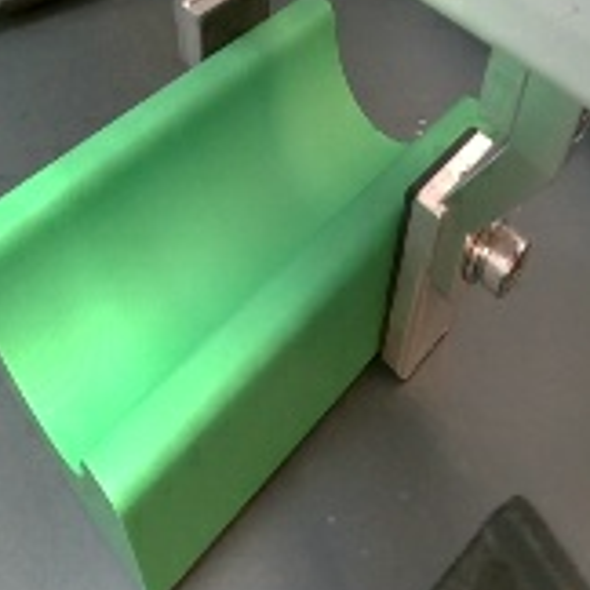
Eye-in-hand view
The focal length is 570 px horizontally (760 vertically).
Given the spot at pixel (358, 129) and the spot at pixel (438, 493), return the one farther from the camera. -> spot at pixel (358, 129)
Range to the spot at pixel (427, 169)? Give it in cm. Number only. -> 12.3
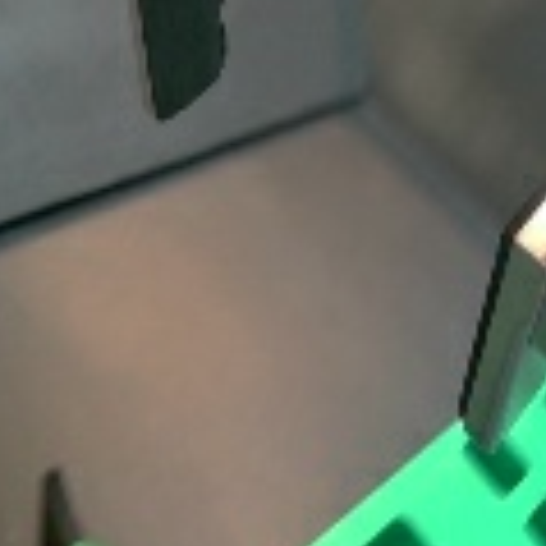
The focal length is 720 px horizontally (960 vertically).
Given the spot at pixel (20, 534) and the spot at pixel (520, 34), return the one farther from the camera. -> spot at pixel (520, 34)
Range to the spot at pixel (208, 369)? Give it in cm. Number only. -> 38.9
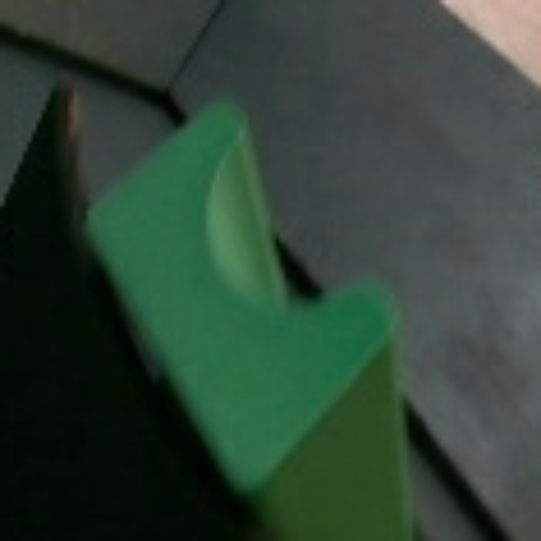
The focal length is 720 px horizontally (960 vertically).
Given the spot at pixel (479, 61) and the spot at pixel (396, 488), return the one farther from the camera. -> spot at pixel (479, 61)
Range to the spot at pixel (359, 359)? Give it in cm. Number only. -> 12.7
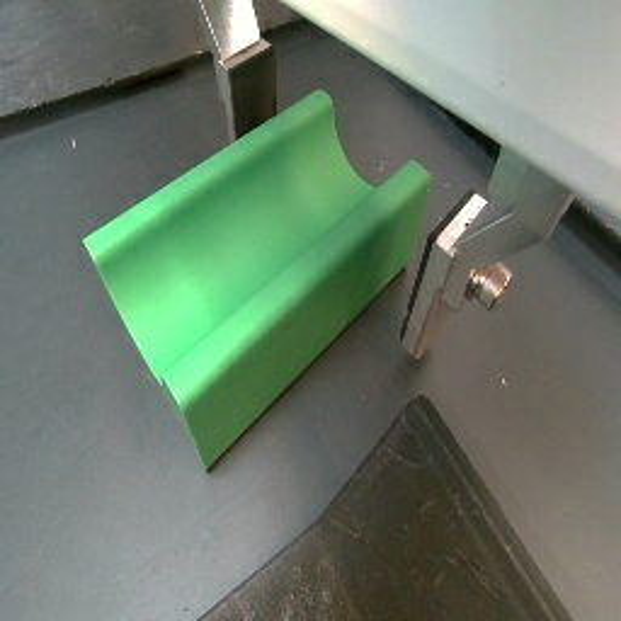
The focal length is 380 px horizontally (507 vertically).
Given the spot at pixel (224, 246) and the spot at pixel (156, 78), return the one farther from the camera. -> spot at pixel (156, 78)
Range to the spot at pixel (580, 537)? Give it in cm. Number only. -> 11.1
